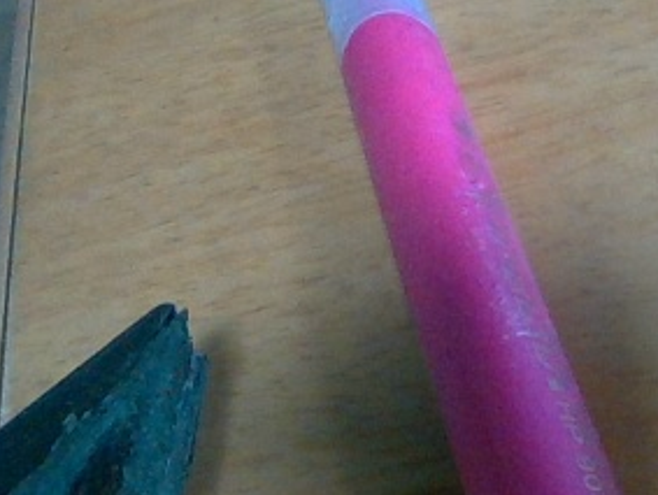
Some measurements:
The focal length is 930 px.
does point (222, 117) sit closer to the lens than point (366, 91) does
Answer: No
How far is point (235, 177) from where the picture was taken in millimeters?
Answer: About 141 mm
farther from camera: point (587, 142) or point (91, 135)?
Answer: Point (91, 135)
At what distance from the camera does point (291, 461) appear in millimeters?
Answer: About 115 mm
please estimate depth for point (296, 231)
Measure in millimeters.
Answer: About 133 mm
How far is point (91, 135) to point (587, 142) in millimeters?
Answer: About 78 mm
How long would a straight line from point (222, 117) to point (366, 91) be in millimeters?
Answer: About 32 mm
